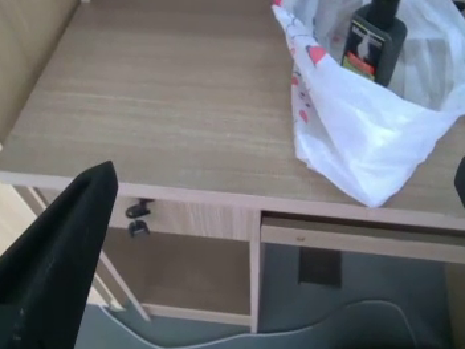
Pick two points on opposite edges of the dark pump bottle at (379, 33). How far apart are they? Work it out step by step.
True size ≈ 6.4 cm
Opposite edges: (350, 25), (402, 40)
Size in pixels = √((402 - 350)² + (40 - 25)²) = 54 px
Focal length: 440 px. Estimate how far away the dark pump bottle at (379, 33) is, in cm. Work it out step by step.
Distance from the camera = focal length · true size / size in pixels = 440 · 6.4 / 54 = 52.1 cm
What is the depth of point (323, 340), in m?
1.10
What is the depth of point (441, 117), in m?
0.43
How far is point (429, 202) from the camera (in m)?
0.49
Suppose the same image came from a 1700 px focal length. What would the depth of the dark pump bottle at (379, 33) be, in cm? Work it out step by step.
Distance from the camera = focal length · true size / size in pixels = 1700 · 6.4 / 54 = 201.5 cm
